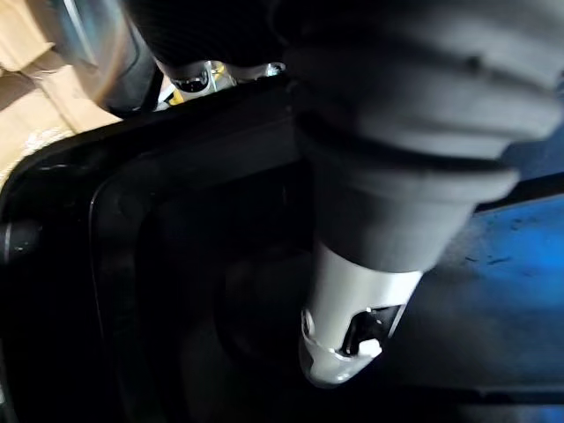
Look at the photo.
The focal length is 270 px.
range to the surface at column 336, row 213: 2.8 in
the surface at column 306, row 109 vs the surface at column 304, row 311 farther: the surface at column 304, row 311
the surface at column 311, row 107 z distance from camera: 2.3 in
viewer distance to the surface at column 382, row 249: 2.8 in
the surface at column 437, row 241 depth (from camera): 2.5 in
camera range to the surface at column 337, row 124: 2.4 in
